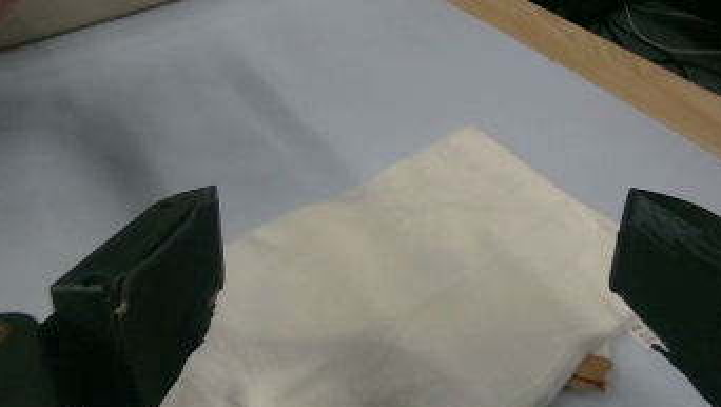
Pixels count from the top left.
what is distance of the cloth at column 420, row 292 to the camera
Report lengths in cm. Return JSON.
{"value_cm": 21.4}
